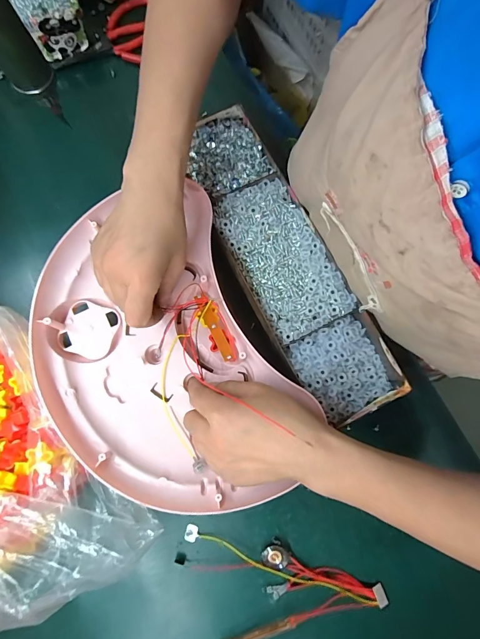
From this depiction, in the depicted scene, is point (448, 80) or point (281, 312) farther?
point (281, 312)

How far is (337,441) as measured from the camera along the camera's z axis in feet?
0.896

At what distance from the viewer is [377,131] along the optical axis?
20.8 cm

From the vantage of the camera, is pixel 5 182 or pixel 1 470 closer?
pixel 1 470

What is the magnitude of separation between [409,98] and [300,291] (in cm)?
21.7

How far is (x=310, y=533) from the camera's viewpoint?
0.367 meters

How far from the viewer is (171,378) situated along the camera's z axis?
359 mm

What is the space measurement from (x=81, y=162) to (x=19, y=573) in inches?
21.61

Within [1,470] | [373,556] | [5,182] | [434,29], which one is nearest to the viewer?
[434,29]

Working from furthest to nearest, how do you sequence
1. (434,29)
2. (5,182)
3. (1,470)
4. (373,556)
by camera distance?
(5,182) > (373,556) > (1,470) > (434,29)

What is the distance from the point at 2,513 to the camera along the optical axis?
28.1 centimetres

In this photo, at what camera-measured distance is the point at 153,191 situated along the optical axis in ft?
0.970

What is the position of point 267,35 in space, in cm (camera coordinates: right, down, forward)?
(7.2, -74.0, 90.5)

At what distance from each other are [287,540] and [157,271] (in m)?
0.306

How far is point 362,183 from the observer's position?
229 millimetres

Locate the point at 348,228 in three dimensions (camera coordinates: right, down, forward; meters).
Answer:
(0.084, -0.071, 0.270)

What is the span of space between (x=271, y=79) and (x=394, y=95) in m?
0.973

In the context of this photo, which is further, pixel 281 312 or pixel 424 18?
pixel 281 312

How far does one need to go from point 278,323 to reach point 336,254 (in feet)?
0.304

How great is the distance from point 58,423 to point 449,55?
1.281 feet

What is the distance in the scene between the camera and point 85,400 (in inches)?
13.61

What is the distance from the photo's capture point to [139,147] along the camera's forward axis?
296 mm

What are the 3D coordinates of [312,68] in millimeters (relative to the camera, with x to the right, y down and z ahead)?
(196, -681, 944)
